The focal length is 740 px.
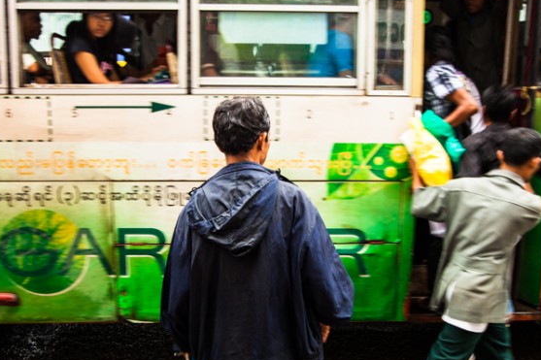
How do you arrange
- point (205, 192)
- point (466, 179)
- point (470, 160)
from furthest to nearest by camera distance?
point (470, 160) → point (466, 179) → point (205, 192)

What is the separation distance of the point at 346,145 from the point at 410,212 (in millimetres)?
555

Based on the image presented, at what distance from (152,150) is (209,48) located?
676 millimetres

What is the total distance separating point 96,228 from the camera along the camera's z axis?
431 centimetres

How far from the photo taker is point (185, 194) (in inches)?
169

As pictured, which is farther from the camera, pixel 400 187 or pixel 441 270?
pixel 400 187

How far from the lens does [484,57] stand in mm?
5153

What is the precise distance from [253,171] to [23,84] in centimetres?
238

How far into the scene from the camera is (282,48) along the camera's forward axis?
4335 mm

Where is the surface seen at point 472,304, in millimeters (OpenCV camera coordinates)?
(940, 580, 3442)

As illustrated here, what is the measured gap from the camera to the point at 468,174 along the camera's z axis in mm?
4203

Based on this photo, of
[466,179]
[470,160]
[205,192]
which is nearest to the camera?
[205,192]

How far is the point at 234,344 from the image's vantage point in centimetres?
238

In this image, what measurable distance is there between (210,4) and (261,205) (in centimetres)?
222

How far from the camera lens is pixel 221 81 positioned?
170 inches

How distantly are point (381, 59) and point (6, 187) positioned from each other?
7.50ft

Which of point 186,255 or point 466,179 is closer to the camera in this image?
point 186,255

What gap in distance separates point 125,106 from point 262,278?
2.18 m

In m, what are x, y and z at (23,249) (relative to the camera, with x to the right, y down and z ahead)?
(-1.45, 0.41, 4.30)

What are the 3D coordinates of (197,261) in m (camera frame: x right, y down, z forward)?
(-0.23, 0.26, 2.37)

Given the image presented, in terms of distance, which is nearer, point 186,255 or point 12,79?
point 186,255

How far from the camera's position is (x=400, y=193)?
438 cm

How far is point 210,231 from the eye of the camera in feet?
7.59
